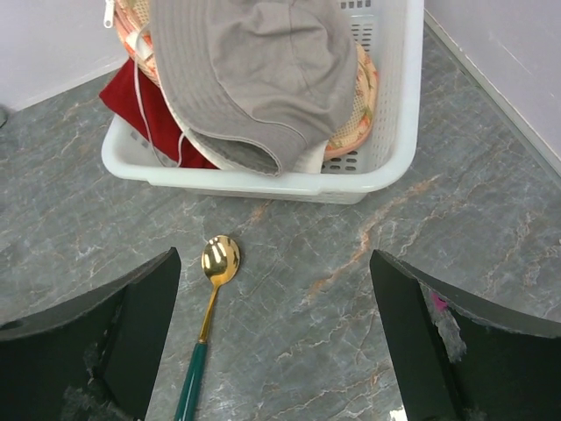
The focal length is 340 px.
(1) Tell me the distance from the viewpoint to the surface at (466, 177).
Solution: about 32.7cm
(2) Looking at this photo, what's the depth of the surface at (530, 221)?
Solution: about 29.6cm
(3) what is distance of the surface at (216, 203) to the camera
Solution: about 37.9cm
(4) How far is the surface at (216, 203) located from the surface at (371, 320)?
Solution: about 20.0cm
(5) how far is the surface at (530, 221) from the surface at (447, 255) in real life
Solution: about 7.8cm
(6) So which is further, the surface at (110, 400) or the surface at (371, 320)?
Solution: the surface at (371, 320)
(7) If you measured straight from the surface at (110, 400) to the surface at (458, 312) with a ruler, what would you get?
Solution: about 9.1cm
